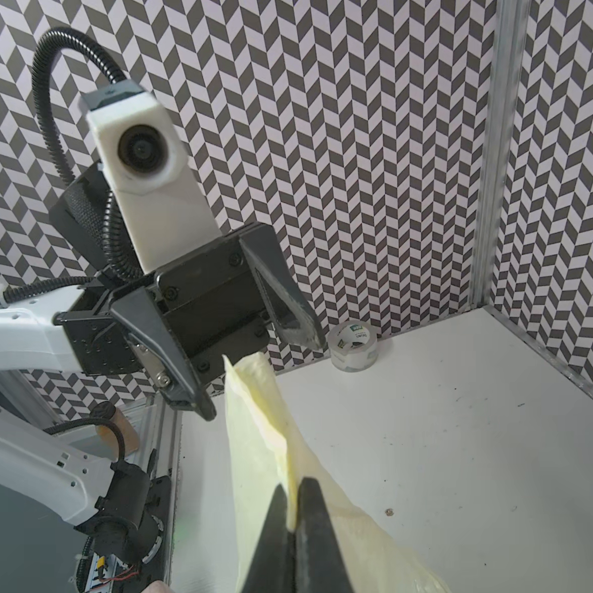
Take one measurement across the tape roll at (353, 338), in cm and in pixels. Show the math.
Actual size ≈ 11.0 cm
Edge pixels: (351, 320), (353, 371)
Size in pixels = √((353 − 351)² + (371 − 320)²) = 51 px
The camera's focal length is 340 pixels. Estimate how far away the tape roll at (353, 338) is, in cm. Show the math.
Depth = focal length × actual size ÷ size in pixels = 340 × 11.0 ÷ 51 = 73.3 cm
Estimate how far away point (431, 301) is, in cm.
81.2
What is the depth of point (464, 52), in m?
0.560
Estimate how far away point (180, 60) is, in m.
0.491
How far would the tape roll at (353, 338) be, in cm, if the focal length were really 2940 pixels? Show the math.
Depth = focal length × actual size ÷ size in pixels = 2940 × 11.0 ÷ 51 = 634.1 cm
